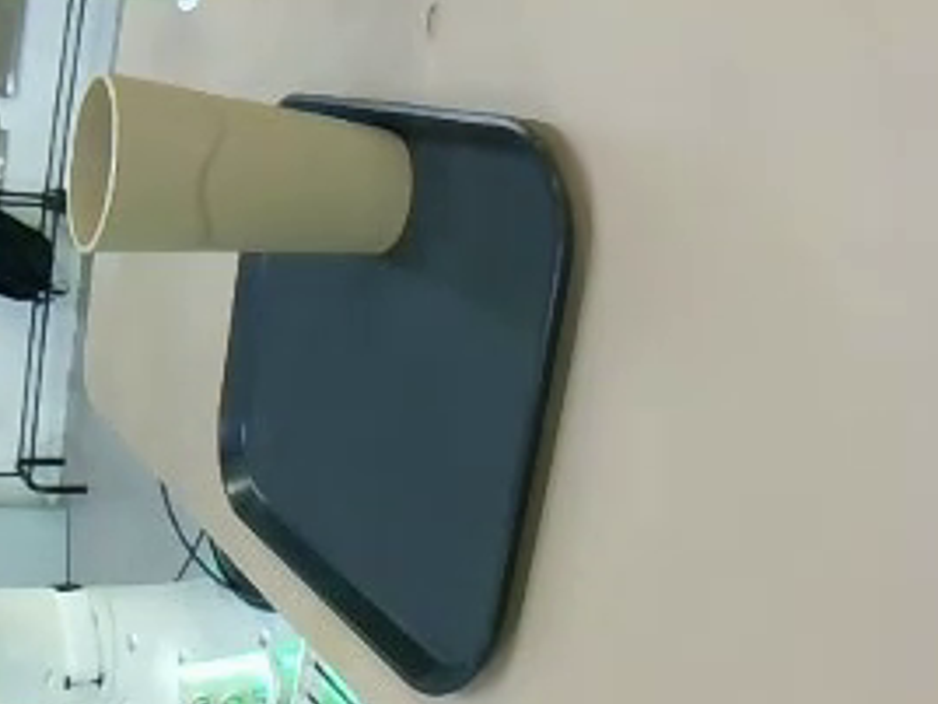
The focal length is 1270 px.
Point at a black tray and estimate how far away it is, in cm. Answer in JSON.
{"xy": [386, 383], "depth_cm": 64.5}
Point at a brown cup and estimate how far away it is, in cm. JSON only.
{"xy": [176, 166], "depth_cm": 55.9}
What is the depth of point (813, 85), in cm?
38.1
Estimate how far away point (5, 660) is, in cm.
101.4
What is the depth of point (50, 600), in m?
1.080
